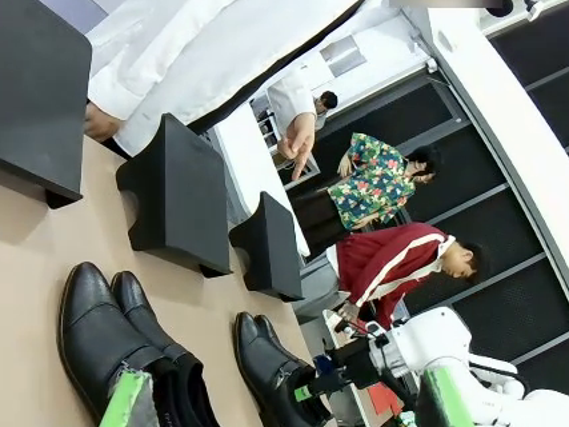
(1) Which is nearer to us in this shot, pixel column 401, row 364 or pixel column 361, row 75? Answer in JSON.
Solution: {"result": "pixel column 401, row 364"}
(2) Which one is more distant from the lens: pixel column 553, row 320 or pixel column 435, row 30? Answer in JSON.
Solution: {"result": "pixel column 435, row 30"}
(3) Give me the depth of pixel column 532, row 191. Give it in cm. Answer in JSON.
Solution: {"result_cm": 431}
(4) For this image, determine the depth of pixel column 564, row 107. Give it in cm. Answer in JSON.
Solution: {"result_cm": 430}
